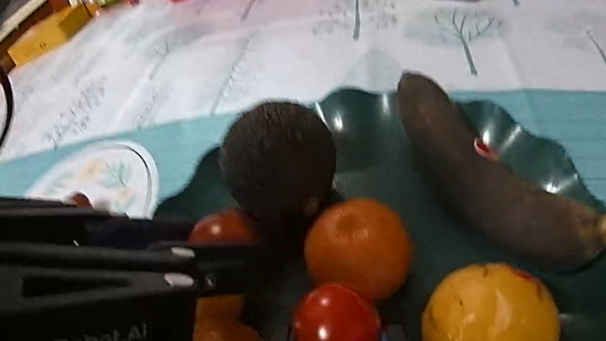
Does the avocado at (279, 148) need a bigger clear spot on the shelf than the rounder red tomato at (336, 324) before the robot sets it down?
Answer: yes
If a robot planned a grasp for the rounder red tomato at (336, 324) assuming it was the size of the avocado, would it overestimate or underestimate the object's width?
Answer: overestimate
Applying a synthetic depth-of-field filter focused right near the lens, which would lose less detail, the rounder red tomato at (336, 324) or the orange fruit at (359, 244)?
Answer: the rounder red tomato
Moving straight from the camera at a steady speed, which of the rounder red tomato at (336, 324) or the orange fruit at (359, 244) would be reached later?
Answer: the orange fruit
